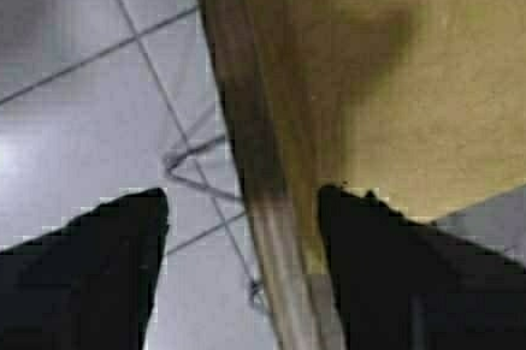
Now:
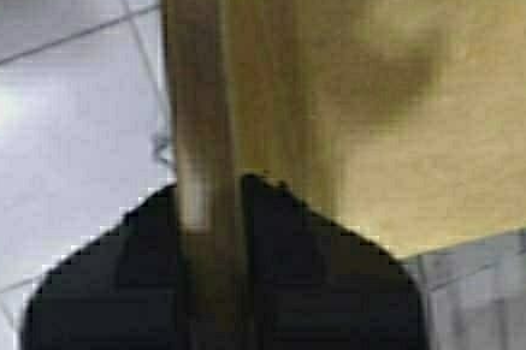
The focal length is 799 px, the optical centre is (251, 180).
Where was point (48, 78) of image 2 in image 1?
[64, 104]
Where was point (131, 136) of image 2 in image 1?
[148, 153]
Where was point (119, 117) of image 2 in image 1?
[135, 135]
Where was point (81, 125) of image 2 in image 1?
[99, 147]
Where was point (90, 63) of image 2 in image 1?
[102, 85]
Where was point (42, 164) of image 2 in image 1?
[66, 189]
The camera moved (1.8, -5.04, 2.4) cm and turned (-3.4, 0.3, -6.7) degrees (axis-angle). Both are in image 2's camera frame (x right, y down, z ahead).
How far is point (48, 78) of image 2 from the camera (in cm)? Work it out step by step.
Match in image 1: (64, 104)
Lens distortion: small
Without the rotation = (64, 104) rotated by (3.4, -0.3, 6.7) degrees = (71, 34)
Shift in y = 34 - 78 = -44 px
Pixels from centre = 34 - 180 = -146 px
Depth = (focal length × move down - pixels from centre × move ahead) / shift = (799 × (-5.04) - (-146) × 2.4) / (-44) = (-4026.96 - (-350.4)) / (-44) = -3676.56 / (-44) = 83.6 cm
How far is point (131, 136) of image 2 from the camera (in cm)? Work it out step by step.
Match in image 1: (148, 153)
Lens distortion: small
Without the rotation = (148, 153) rotated by (3.4, -0.3, 6.7) degrees = (150, 93)
Shift in y = 93 - 136 = -43 px
Pixels from centre = 93 - 180 = -87 px
Depth = (focal length × move down - pixels from centre × move ahead) / shift = (799 × (-5.04) - (-87) × 2.4) / (-43) = (-4026.96 - (-208.8)) / (-43) = -3818.16 / (-43) = 88.8 cm
